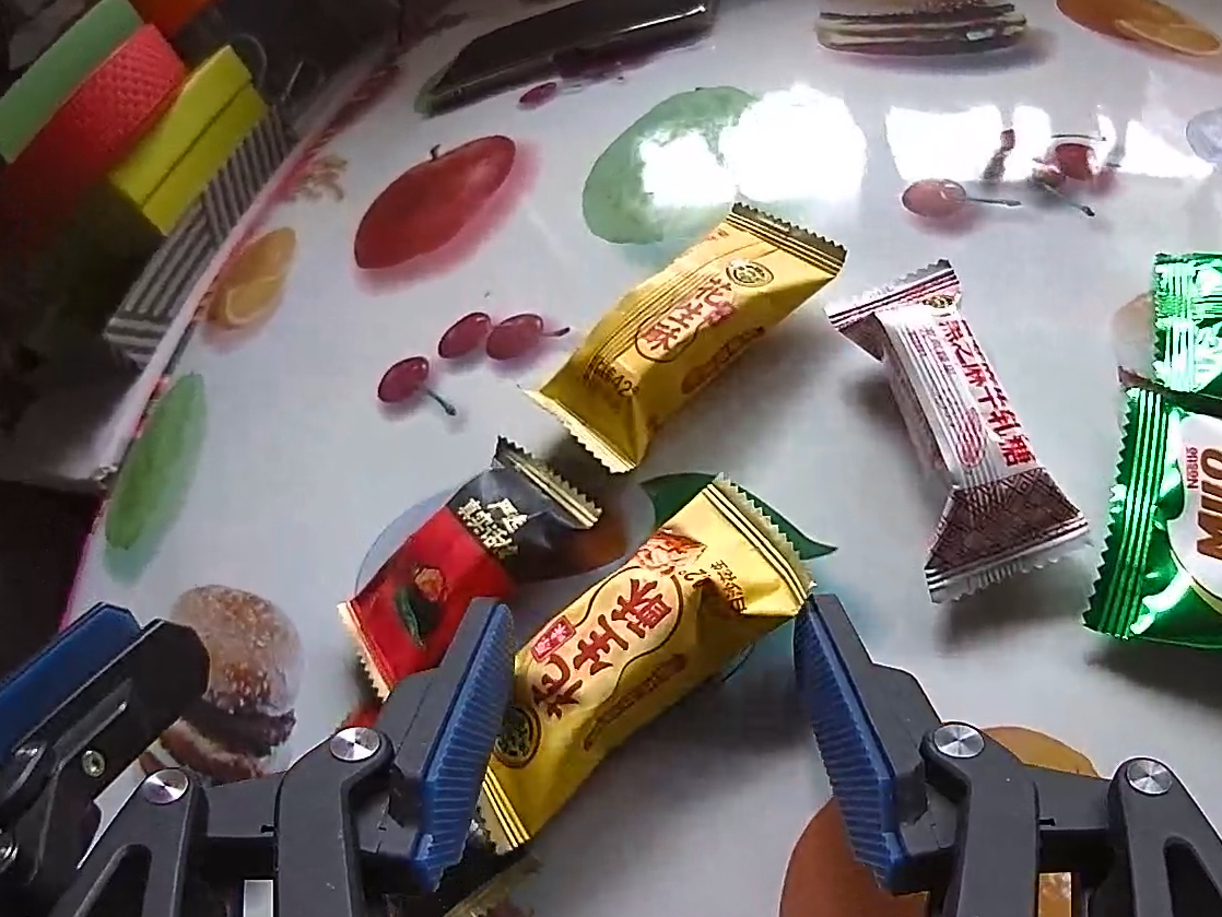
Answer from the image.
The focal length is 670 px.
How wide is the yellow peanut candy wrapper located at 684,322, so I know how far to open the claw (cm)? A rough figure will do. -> 3 cm.
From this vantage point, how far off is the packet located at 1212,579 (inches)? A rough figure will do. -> 3 in.
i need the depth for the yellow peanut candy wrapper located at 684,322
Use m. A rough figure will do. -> 0.15 m.
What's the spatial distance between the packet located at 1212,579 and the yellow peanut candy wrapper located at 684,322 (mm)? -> 126 mm.
